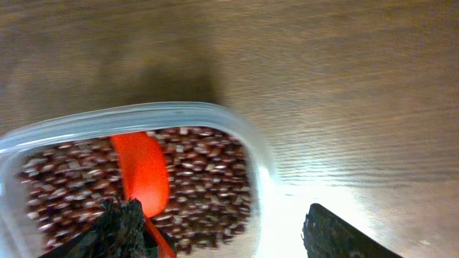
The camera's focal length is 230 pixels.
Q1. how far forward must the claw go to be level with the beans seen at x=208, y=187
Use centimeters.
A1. 5

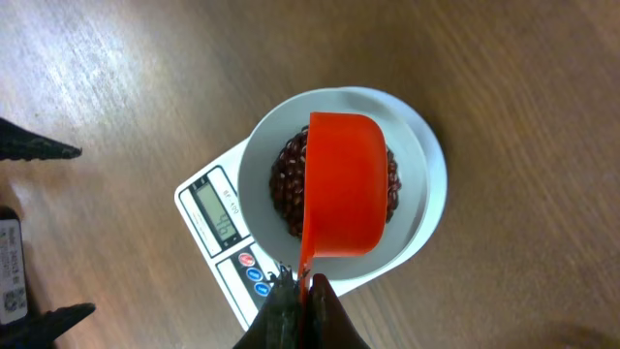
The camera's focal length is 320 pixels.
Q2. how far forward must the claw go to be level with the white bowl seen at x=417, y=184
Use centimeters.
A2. 11

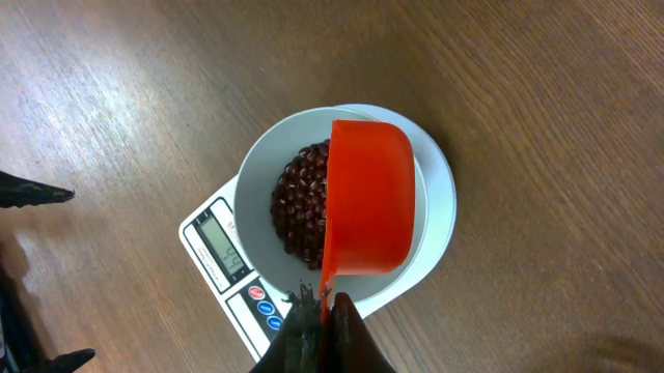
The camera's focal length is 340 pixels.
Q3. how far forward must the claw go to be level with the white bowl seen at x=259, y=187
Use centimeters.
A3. 14

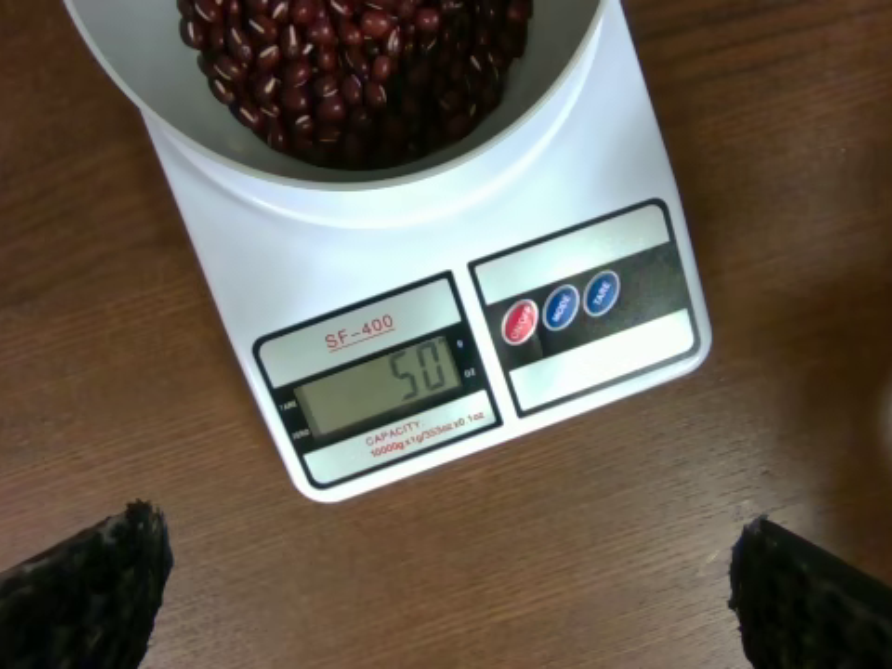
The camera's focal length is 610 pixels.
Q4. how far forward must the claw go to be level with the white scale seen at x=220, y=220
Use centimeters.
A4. 11

